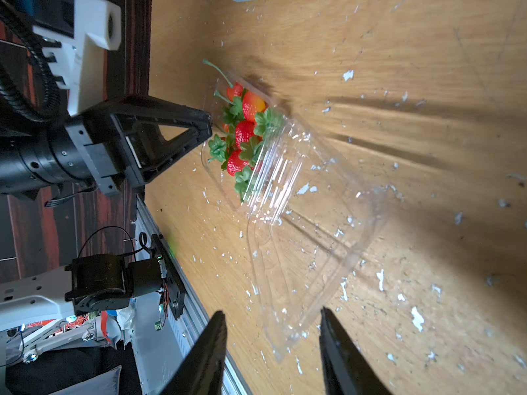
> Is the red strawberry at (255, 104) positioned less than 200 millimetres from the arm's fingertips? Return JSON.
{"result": true}
